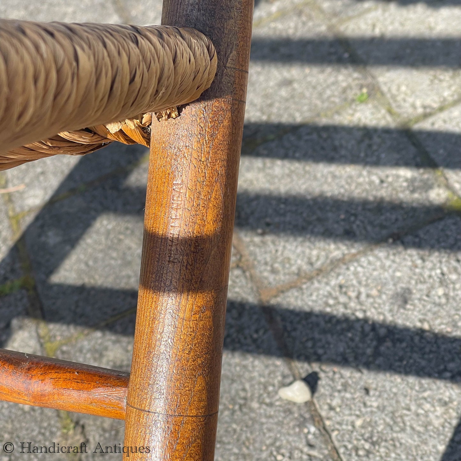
Quick one: depth of the paving slab at (329, 192)?
1: 745 millimetres
2: 444 millimetres
2
Depth reading at the small white pebble at (296, 392)?
1: 723 millimetres
2: 392 millimetres
2
Please report how much more distance separates the camera from the point at (348, 122) than from the point at (194, 289).
1: 363 millimetres
2: 221 millimetres
2
what is distance between the point at (60, 237) and the small white pebble at (296, 392)
1: 331 millimetres
2: 189 millimetres
2
How far is the point at (345, 318) from where the picture was taken?
1: 407 millimetres
2: 206 millimetres
1
